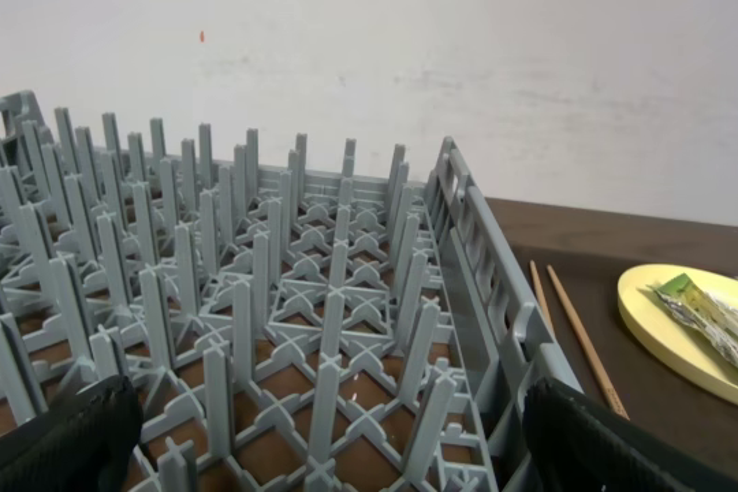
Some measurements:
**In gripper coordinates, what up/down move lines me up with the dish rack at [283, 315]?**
12.8 cm down.

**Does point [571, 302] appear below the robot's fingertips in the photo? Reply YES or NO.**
NO.

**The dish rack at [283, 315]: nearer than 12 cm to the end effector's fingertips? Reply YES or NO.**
NO.

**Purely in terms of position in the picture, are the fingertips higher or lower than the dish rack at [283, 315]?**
Lower.

